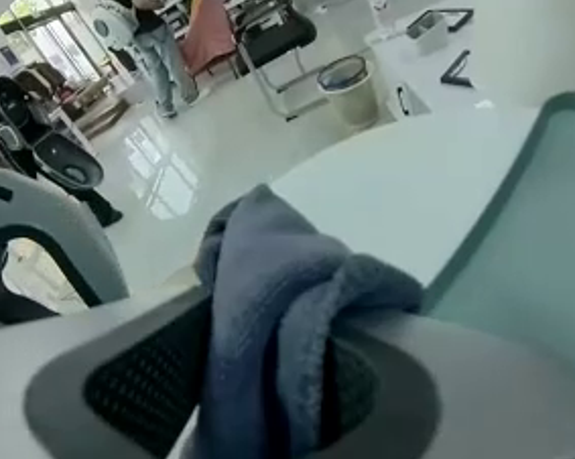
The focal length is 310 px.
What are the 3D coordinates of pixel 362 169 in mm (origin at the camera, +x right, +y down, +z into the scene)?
(80, -61, 322)

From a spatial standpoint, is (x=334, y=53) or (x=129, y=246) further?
(x=334, y=53)

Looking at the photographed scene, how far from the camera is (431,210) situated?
0.255 meters

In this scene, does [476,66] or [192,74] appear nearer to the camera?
[476,66]

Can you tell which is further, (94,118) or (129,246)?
(94,118)

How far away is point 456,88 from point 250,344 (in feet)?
2.598

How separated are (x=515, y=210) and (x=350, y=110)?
121.5cm

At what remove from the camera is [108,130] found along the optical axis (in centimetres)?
350.2

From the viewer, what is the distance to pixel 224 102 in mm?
2376

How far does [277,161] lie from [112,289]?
1.481 meters

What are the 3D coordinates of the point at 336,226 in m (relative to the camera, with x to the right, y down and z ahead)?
(0.045, -0.002, 0.294)

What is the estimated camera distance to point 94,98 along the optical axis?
3.698 m

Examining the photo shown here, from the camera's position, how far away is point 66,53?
3.458 metres

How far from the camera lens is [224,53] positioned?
8.312 ft

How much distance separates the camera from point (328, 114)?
1616 mm

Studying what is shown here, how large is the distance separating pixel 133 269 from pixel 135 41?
6.627 ft

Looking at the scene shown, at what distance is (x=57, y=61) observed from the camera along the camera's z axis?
3471mm

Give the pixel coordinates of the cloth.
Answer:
(273, 360)
